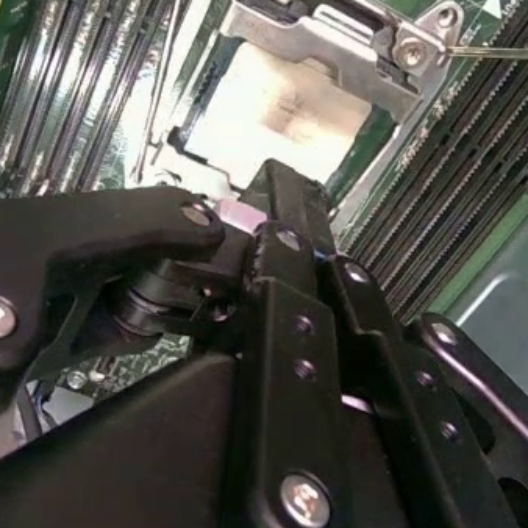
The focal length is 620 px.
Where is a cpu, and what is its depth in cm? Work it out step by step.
Pixel: (274, 113)
Endpoints: (218, 89), (339, 160)
Size in the image = sqrt((339 - 218)**2 + (160 - 89)**2) = 140 px
Actual size ~ 4.3 cm
Distance = focal length * actual size / size in the image = 620 * 4.3 / 140 = 19.0 cm
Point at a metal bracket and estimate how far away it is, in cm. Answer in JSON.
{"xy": [344, 10], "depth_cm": 17.3}
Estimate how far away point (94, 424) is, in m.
0.07
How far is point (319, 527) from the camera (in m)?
0.06
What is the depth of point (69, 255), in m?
0.09
